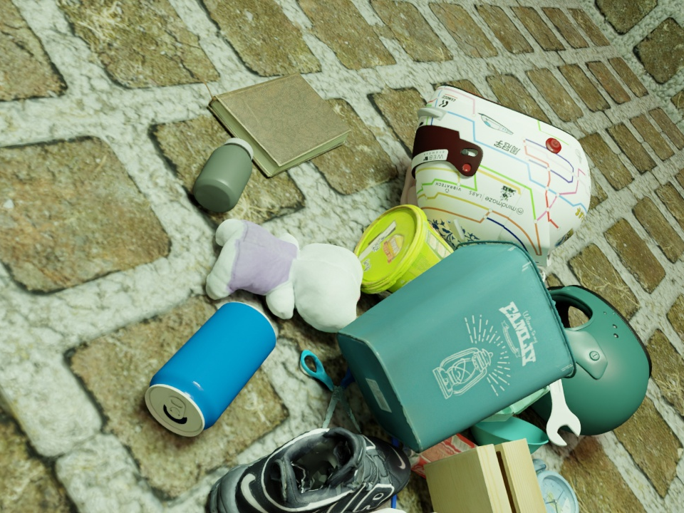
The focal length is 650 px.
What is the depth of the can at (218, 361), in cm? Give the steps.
Opposite edges: (264, 314), (159, 424)
Real size ≈ 16.5 cm
Apparent size = √((264 − 159)² + (424 − 314)²) = 152 px
Depth = focal length × real size / apparent size = 650 × 16.5 / 152 = 70.6 cm
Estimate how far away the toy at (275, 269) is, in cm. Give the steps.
Opposite edges: (216, 259), (359, 298)
Real size ≈ 19.4 cm
Apparent size = √((359 − 216)² + (298 − 259)²) = 148 px
Depth = focal length × real size / apparent size = 650 × 19.4 / 148 = 85.2 cm
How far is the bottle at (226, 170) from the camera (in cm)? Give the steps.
Opposite edges: (245, 141), (206, 209)
Real size ≈ 10.6 cm
Apparent size = √((245 − 206)² + (209 − 141)²) = 78 px
Depth = focal length × real size / apparent size = 650 × 10.6 / 78 = 88.3 cm
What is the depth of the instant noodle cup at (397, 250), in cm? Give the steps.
Opposite edges: (361, 290), (441, 236)
Real size ≈ 14.3 cm
Apparent size = √((441 − 361)² + (290 − 236)²) = 97 px
Depth = focal length × real size / apparent size = 650 × 14.3 / 97 = 95.8 cm
